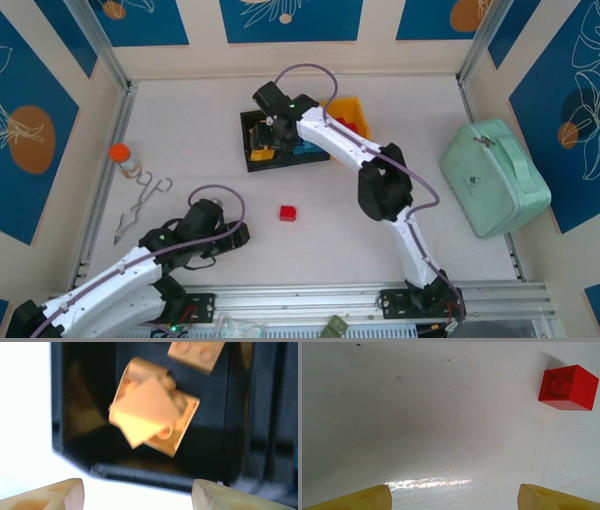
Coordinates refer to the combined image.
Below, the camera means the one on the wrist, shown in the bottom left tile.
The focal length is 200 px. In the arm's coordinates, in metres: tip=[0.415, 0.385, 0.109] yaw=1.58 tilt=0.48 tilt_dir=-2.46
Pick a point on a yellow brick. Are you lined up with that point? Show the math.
Yellow brick: at (144, 414)
Spot straight below the gripper: (164, 451)
Gap right in the picture ≈ -0.008 m
Gap up in the picture ≈ 0.032 m
Picture right, in the arm's axes = (cos(yaw), sin(yaw)) = (cos(1.58), sin(1.58)) = (-0.009, 1.000)
Picture up, in the arm's axes = (-sin(yaw), cos(yaw)) = (-1.000, -0.009)
Move = gap right * picture right + gap up * picture up = -0.008 * (-0.009, 1.000) + 0.032 * (-1.000, -0.009) = (-0.032, -0.008) m
New position = tip + move = (0.415, 0.385) + (-0.032, -0.008) = (0.383, 0.377) m
Distance to move = sqrt((-0.032)^2 + (-0.008)^2) = 0.033 m
Lined up (within 0.02 m)? 0.033 >= 0.02, so no
